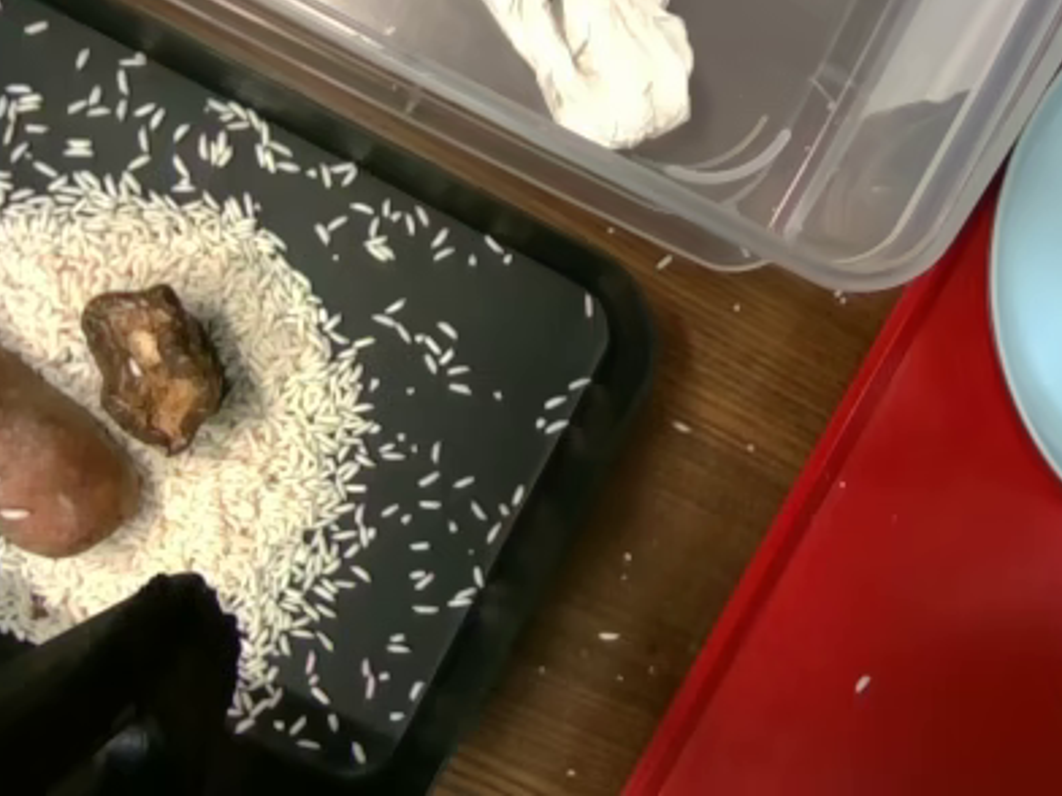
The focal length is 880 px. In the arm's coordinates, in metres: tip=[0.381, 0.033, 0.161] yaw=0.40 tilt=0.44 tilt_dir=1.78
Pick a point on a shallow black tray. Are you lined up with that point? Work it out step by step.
Shallow black tray: pixel (559, 323)
Where the gripper would land: (601, 412)
Error right in the image ≈ -0.013 m
Error up in the image ≈ 0.026 m
Image right, in the arm's axes = (cos(yaw), sin(yaw)) = (cos(0.40), sin(0.40)) = (0.921, 0.389)
Image up, in the arm's axes = (-sin(yaw), cos(yaw)) = (-0.389, 0.921)
Move = error right × image right + error up × image up = -0.013 × (0.921, 0.389) + 0.026 × (-0.389, 0.921) = (-0.022, 0.019) m
Target = tip + move = (0.381, 0.033) + (-0.022, 0.019) = (0.359, 0.052) m
Length of the move = √((-0.022)² + 0.019²) = 0.029 m
Lined up (within 0.02 m)? 0.029 ≥ 0.02, so no
